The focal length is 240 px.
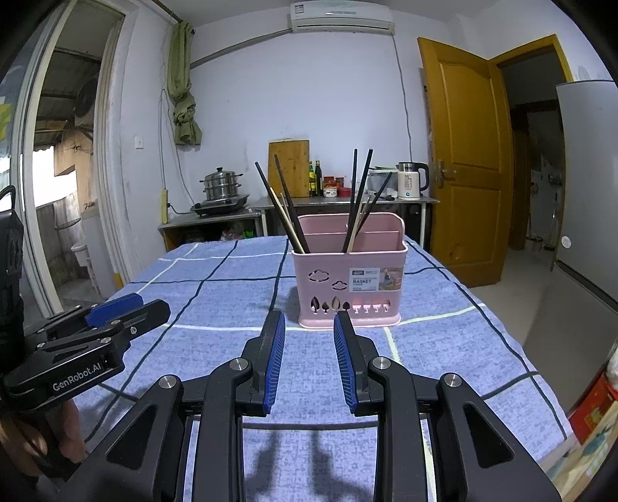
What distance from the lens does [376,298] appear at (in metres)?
0.299

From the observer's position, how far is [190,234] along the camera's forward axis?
1545 millimetres

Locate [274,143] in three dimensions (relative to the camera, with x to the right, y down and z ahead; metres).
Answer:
(-0.247, -0.871, 1.625)

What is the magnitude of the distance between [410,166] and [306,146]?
29.84 inches

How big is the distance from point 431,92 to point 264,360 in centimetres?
176.3

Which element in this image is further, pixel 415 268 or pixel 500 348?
pixel 415 268

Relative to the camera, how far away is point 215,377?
0.227 ft

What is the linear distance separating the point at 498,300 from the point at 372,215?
1.777m

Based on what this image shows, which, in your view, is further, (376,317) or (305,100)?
(305,100)

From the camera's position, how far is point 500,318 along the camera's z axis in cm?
119.7

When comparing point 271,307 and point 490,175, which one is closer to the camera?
point 271,307

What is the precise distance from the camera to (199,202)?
1.779 meters

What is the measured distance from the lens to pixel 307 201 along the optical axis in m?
1.433

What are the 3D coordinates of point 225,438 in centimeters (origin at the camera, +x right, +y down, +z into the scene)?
(-2.1, 4.6, 4.6)

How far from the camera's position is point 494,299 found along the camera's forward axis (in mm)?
1403

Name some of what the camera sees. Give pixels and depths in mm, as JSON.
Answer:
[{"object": "table", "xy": [216, 340], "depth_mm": 300}, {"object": "pink utensil basket", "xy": [349, 276], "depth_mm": 290}]

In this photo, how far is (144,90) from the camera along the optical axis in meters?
0.971

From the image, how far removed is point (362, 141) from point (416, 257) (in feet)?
4.675
